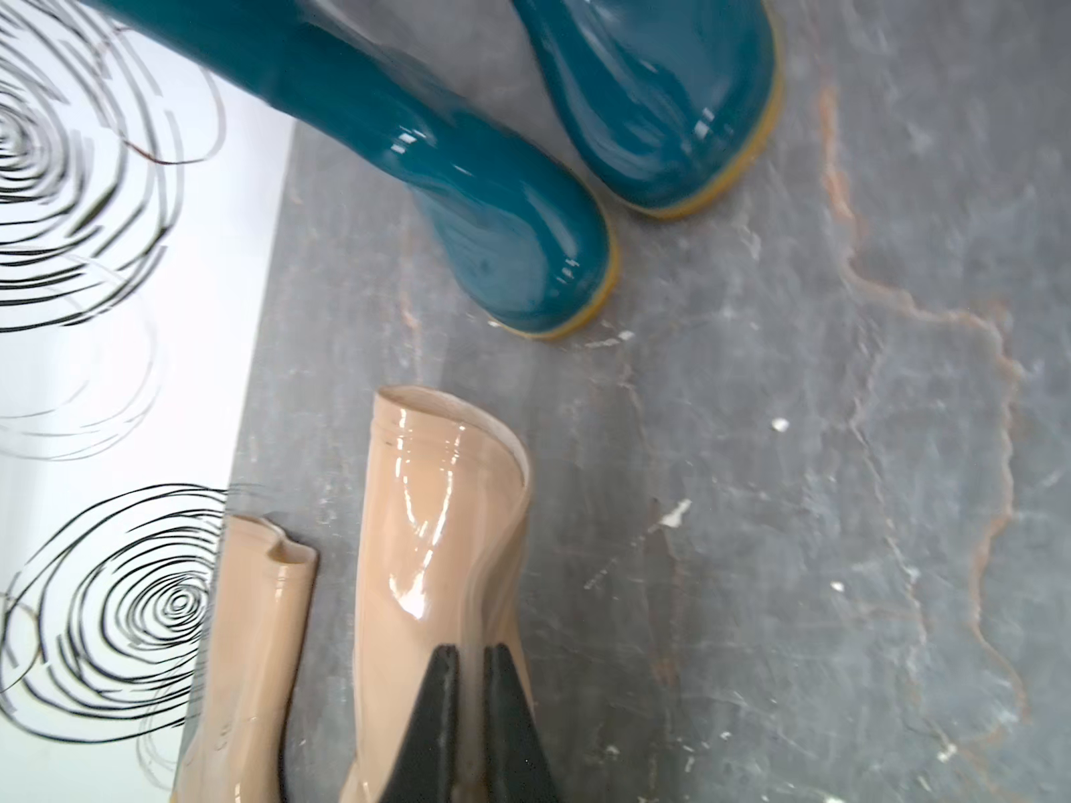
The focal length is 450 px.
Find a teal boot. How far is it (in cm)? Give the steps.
Position in the image: (661, 73)
Endpoints: (556, 109), (780, 109)
Size in the image = 780 − 556 = 224 px
Actual size ≈ 9.1 cm
Distance from the camera = focal length × actual size / size in the image = 450 × 9.1 / 224 = 18.3 cm
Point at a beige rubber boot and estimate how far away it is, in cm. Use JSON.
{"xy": [229, 771], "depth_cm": 38.0}
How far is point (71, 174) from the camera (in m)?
0.446
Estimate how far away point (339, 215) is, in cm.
44.4
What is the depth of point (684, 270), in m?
0.213
